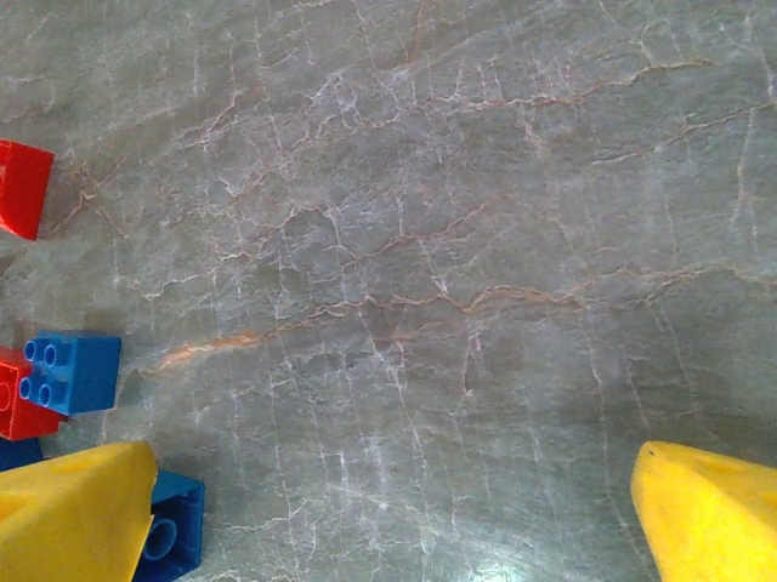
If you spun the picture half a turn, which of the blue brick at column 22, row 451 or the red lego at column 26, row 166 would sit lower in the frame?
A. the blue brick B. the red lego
B.

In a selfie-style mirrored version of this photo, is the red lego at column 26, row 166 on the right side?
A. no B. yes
B.

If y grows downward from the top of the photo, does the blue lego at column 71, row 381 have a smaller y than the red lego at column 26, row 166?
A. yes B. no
B.

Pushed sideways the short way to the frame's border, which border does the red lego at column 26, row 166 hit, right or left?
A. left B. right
A.

